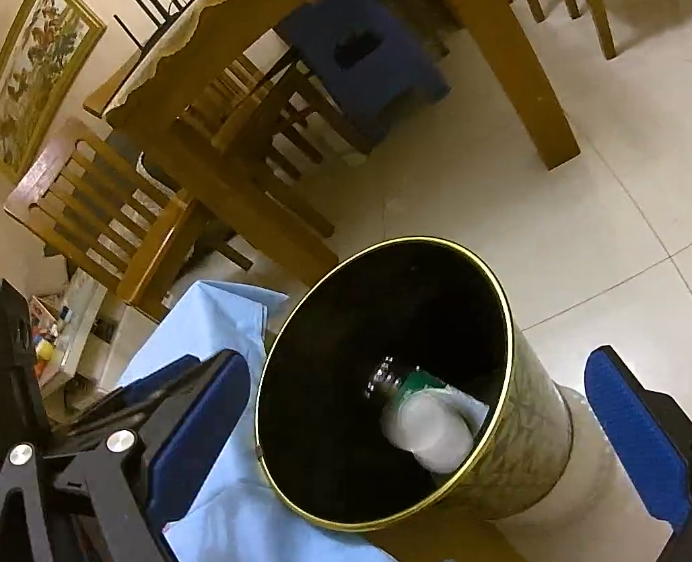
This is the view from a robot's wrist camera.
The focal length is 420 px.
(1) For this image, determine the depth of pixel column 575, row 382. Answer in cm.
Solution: 58.8 cm
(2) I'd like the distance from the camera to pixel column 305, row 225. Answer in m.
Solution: 1.301 m
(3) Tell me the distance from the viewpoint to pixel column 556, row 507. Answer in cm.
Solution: 43.7 cm
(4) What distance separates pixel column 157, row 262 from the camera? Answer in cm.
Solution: 98.9 cm
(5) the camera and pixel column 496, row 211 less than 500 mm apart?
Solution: No
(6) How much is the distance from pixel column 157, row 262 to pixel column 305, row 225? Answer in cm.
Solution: 49.4 cm
